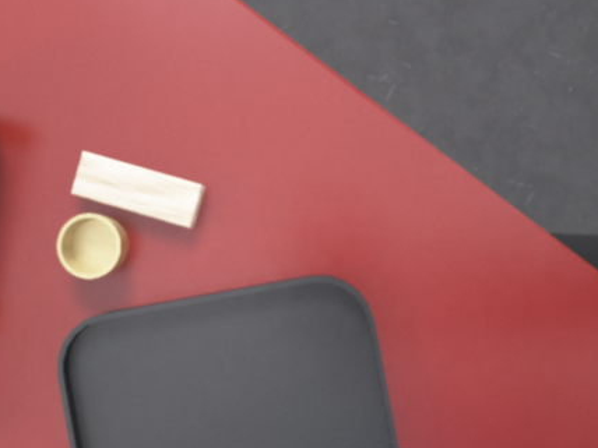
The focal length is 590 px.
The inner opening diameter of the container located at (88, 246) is 3.1 cm.
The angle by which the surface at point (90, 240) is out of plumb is 90 deg.
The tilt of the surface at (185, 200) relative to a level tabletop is 0 deg.
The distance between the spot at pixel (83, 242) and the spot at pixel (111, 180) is 3.9 cm.
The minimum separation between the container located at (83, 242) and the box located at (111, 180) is 0.7 cm.
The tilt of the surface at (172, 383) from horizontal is 0 deg.
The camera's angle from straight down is 3 deg.
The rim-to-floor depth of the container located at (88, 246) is 1.3 cm.
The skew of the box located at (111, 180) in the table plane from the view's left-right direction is 16 deg.
